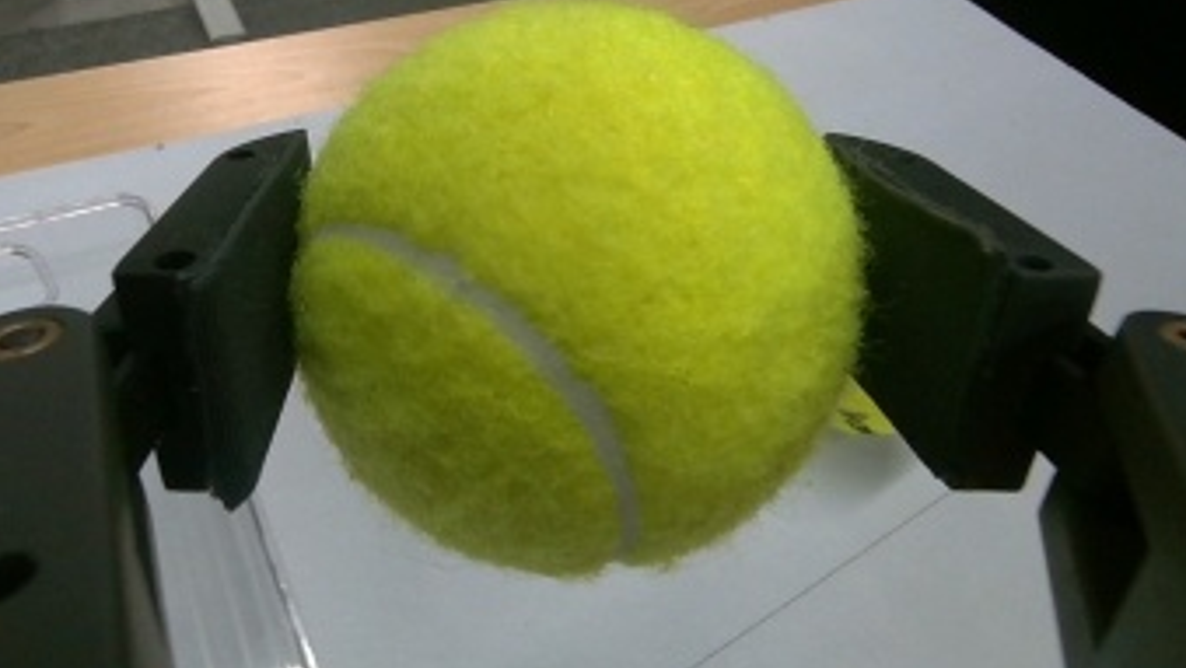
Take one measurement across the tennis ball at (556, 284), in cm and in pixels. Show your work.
Physical span ≈ 6.6 cm
Edge pixels: (304, 249), (858, 328)
Apparent span = sqrt((858 - 304)^2 + (328 - 249)^2) = 560 px
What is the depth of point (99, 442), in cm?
6.0
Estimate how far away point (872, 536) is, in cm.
27.8
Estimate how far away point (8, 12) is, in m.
1.49
